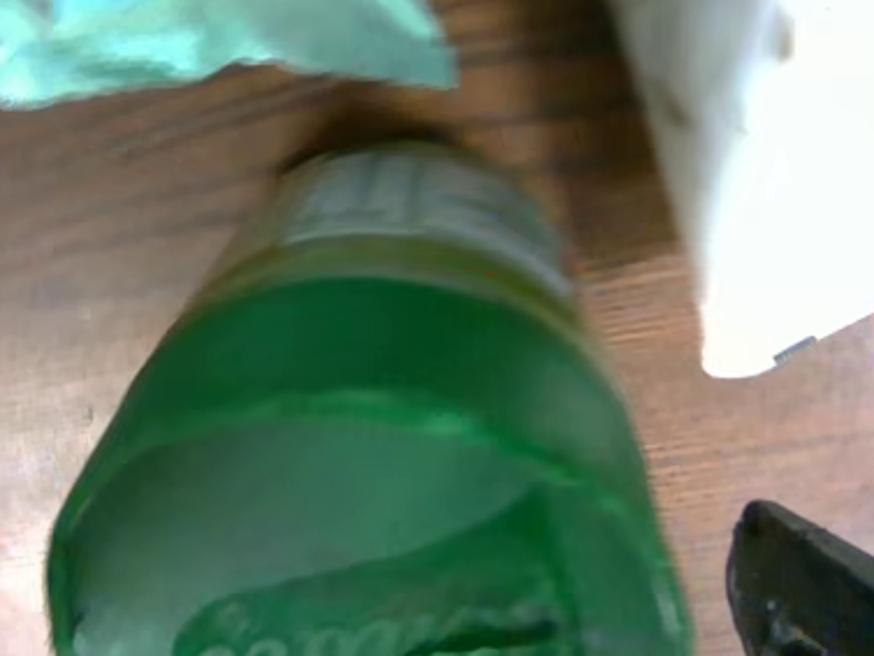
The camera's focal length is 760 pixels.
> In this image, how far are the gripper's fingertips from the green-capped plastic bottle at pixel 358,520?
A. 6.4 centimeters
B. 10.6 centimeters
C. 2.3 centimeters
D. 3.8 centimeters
C
